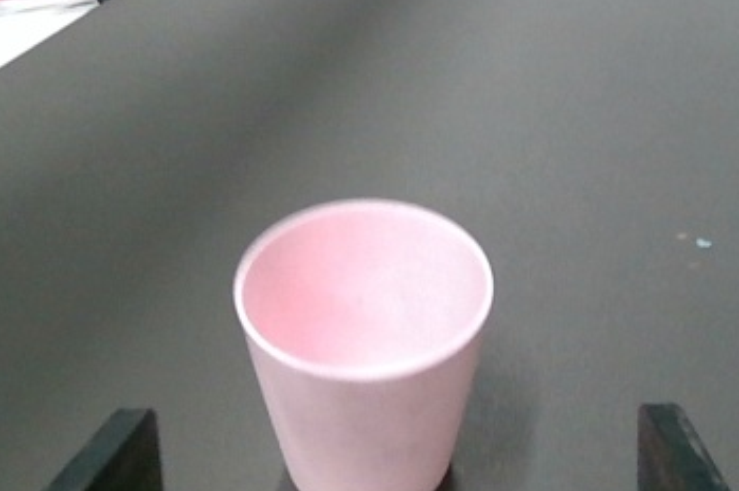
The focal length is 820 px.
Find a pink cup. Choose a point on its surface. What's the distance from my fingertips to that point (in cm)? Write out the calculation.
Where the fingertips would meet: at (404, 463), depth ~ 16.4 cm
Pink cup: at (361, 297), depth ~ 28.3 cm
Forward = object depth - fingertip depth = 28.3 - 16.4 = 11.9 cm
Right of the fingertips ~ -2.2 cm
Down from the fingertips ~ -1.3 cm
Distance = sqrt(forward**2 + right**2 + down**2) = sqrt(11.9**2 + (-2.2)**2 + (-1.3)**2) = 12.2 cm
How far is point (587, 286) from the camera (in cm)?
36.5
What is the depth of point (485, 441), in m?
0.294
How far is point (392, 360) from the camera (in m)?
0.294
